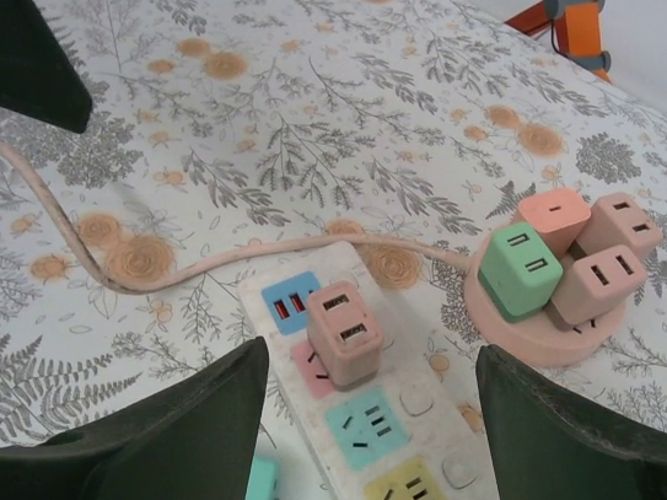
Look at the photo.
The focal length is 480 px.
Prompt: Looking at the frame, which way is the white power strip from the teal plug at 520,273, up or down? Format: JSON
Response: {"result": "down"}

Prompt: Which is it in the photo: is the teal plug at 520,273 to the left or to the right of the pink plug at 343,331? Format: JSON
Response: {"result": "right"}

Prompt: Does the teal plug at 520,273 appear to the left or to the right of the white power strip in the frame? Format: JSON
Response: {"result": "right"}

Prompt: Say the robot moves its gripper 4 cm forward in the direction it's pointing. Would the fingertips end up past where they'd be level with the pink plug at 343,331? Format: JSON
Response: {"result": false}

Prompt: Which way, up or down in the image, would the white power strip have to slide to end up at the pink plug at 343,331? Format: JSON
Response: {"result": "up"}

